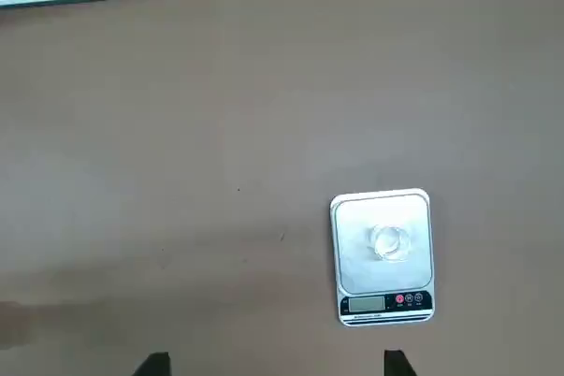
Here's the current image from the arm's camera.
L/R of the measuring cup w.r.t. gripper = right
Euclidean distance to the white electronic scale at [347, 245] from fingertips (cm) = 39
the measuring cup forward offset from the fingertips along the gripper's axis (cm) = 37
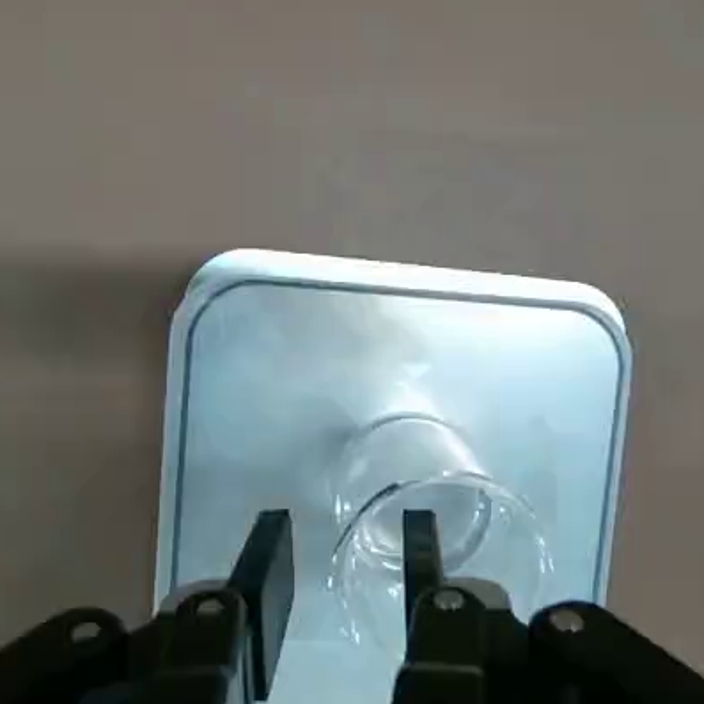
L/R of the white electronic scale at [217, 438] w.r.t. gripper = left
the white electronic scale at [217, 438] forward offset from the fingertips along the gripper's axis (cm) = 5
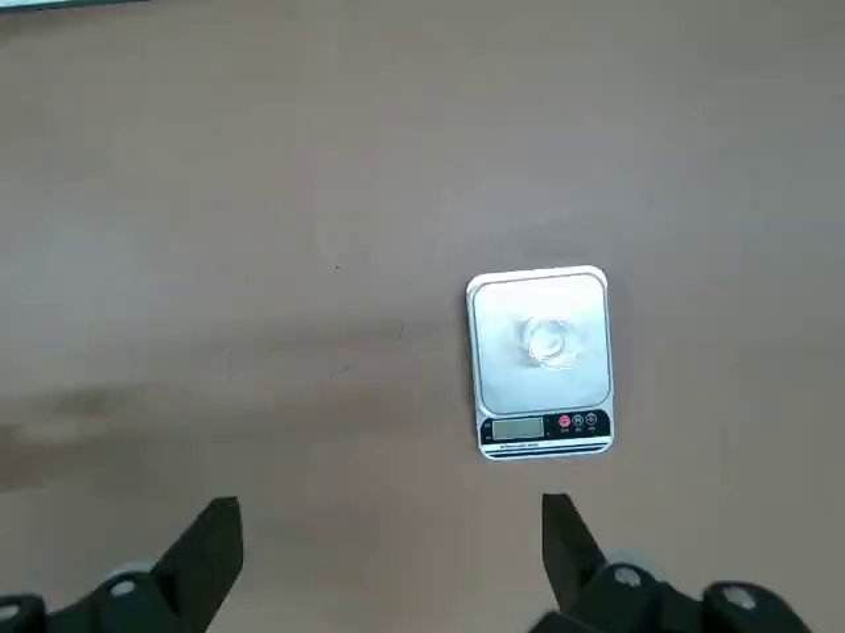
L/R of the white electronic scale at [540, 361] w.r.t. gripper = right
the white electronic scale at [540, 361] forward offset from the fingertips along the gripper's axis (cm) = 37
